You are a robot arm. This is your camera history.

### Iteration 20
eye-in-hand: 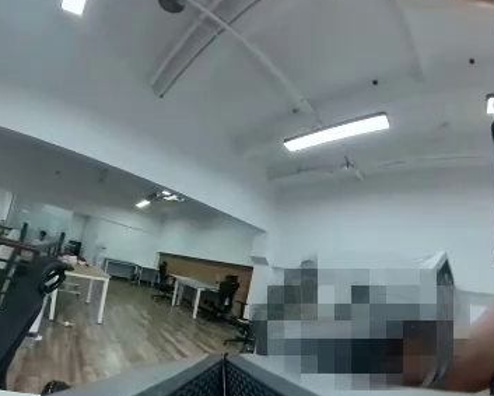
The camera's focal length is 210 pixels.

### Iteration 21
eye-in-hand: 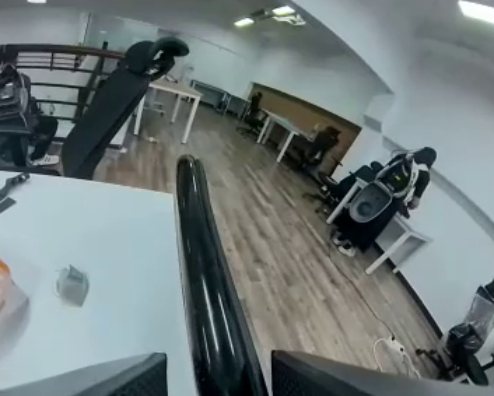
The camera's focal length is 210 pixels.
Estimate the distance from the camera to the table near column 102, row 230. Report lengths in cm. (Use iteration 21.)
27 cm
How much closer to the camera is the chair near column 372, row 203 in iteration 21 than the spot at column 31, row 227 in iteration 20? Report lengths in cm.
229 cm

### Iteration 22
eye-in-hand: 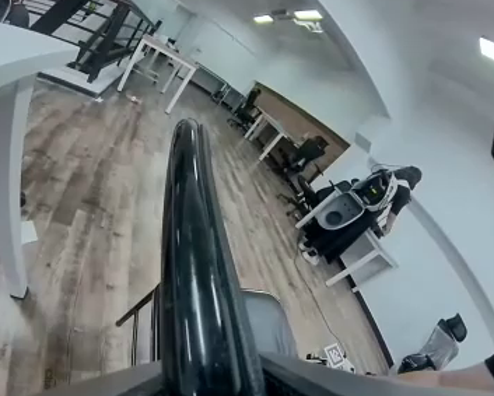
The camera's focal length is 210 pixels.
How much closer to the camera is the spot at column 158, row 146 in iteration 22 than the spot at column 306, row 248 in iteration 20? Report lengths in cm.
164 cm
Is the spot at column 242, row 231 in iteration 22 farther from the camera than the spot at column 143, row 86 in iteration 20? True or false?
false
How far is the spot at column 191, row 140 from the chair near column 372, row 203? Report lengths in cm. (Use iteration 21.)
274 cm
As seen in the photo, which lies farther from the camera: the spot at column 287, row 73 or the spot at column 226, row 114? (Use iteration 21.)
the spot at column 226, row 114
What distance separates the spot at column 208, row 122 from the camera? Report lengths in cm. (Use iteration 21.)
517 cm
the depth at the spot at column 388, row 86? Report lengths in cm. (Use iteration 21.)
293 cm
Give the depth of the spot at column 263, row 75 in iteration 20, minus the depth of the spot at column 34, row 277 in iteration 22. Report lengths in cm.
200 cm
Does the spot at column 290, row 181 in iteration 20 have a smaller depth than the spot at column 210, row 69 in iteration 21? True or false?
true
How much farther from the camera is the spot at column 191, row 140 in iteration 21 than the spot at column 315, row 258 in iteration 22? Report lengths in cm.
106 cm
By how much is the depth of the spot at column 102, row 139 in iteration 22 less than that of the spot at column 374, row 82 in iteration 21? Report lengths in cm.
188 cm
